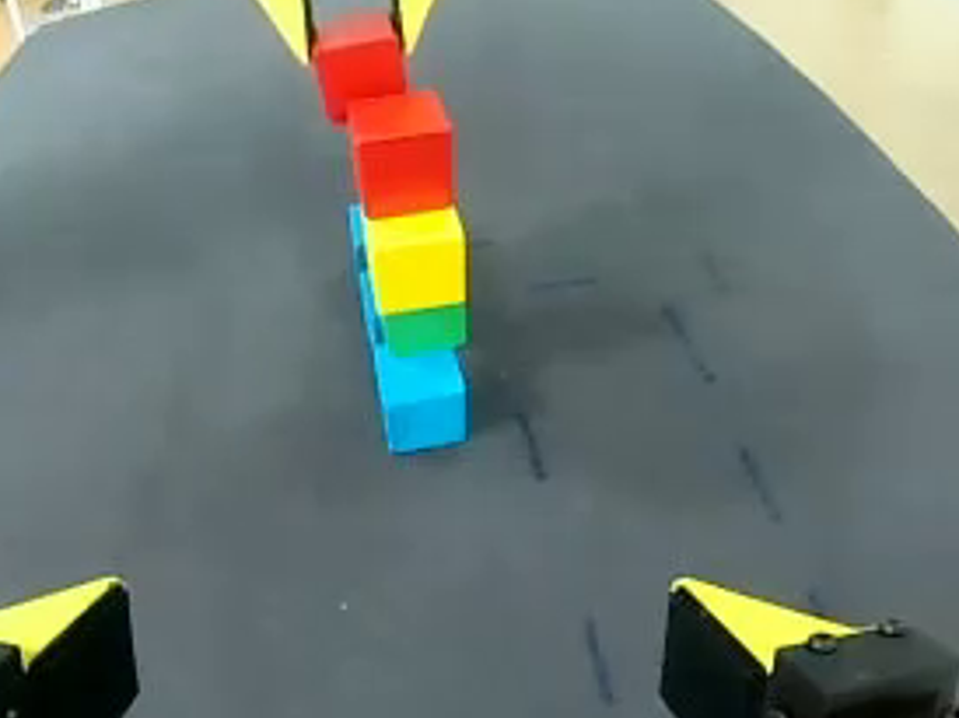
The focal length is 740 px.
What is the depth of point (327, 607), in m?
0.239
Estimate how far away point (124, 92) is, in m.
0.524
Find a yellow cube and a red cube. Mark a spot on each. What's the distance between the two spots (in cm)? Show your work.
Yellow cube: pixel (414, 250), depth ≈ 23.4 cm
Red cube: pixel (397, 131), depth ≈ 22.1 cm
Gap in the image plane ≈ 3.6 cm
Depth gap = 23.4 − 22.1 = 1.3 cm
Total distance = √(gap in the image plane² + depth gap²) = √(3.6² + 1.3²) = 3.8 cm
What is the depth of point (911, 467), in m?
0.257
